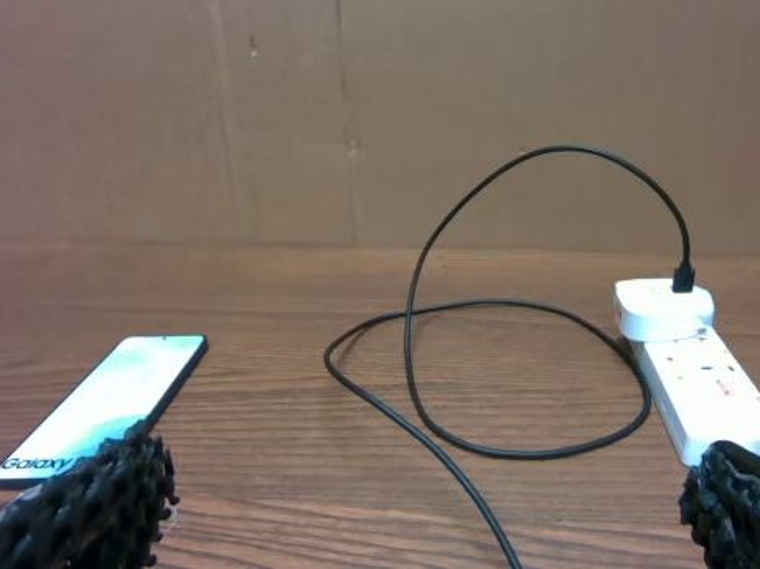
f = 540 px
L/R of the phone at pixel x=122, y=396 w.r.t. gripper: left
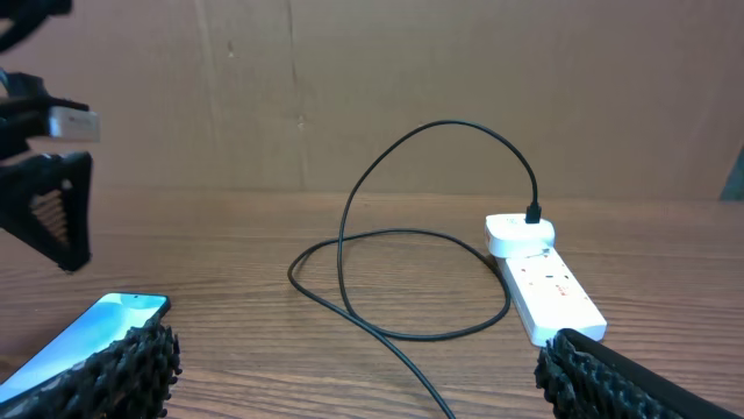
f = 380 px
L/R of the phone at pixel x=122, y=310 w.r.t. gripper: left
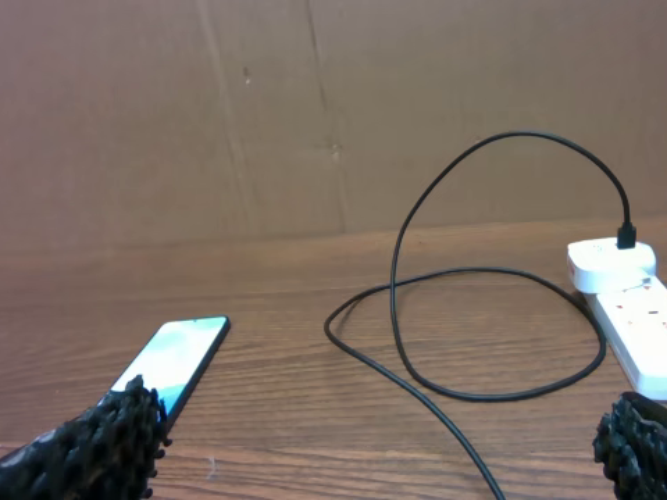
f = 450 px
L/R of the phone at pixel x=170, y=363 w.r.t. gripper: left
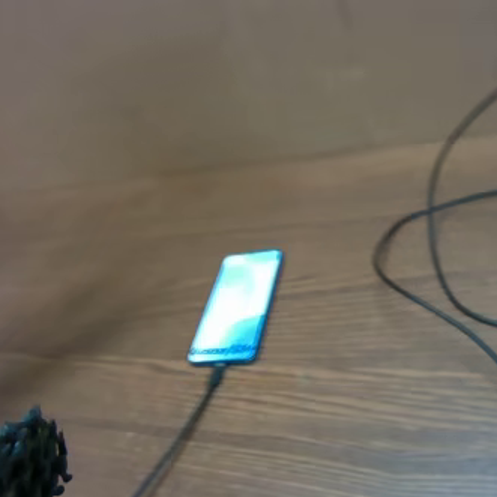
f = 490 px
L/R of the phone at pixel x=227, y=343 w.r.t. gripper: left
